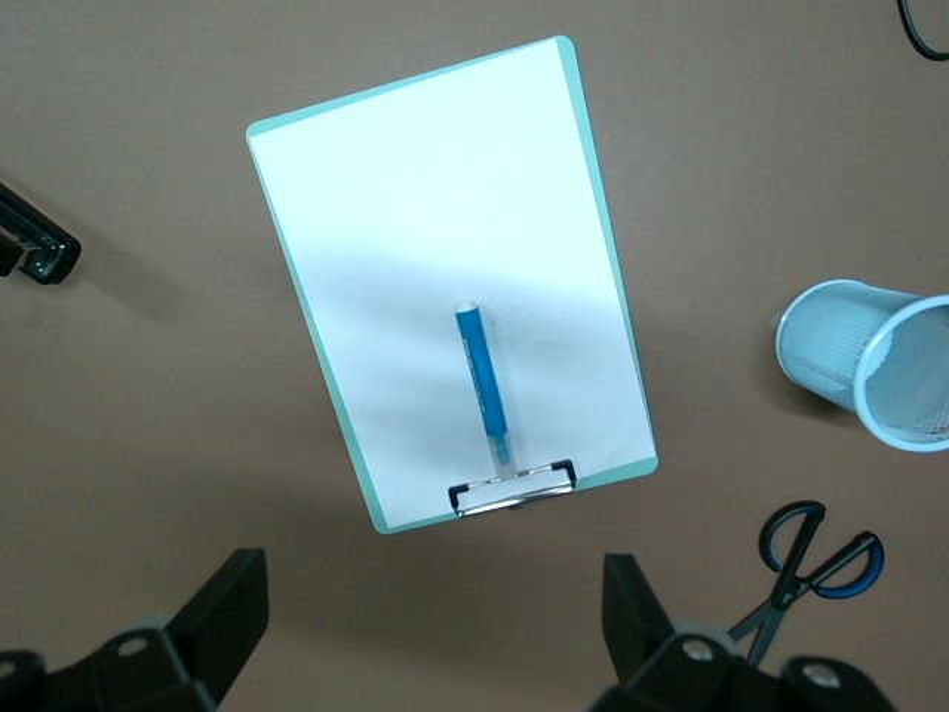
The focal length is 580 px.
* **L/R of the clipboard located at (436, 189) w.r.t. gripper:** left
* **pre-approach TCP alignment for the scissors located at (792, 586) (inches; use signs: + is right and up):** [10.2, -5.9]
* **forward gap from fingertips along the gripper's pointing direction to the blue marker located at (466, 310) (inches):** 9.4
* **gripper advance to level with the scissors located at (792, 586) (inches):** 10.3
* **the blue marker located at (466, 310) horizontal offset from tool tip (inches; positive means right):** 0.2
* **camera depth of the clipboard located at (436, 189) (inches):** 15.2
* **move to the cup located at (862, 344) in tool frame (inches; use signs: + is right and up and forward):** [8.8, 2.0, 6.1]
* **the blue marker located at (466, 310) vertical misalignment, end effector frame (inches; positive means up):** 2.6
